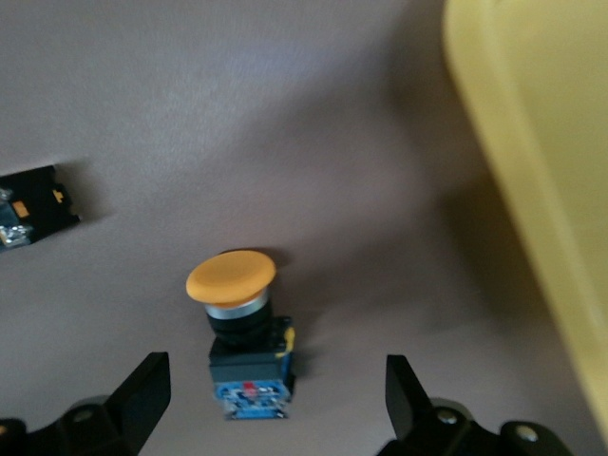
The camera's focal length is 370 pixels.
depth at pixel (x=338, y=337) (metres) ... 0.20
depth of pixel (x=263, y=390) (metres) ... 0.17
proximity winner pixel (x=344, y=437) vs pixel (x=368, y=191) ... pixel (x=368, y=191)
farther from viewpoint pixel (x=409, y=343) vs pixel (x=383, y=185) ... pixel (x=409, y=343)
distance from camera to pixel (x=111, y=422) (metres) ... 0.10
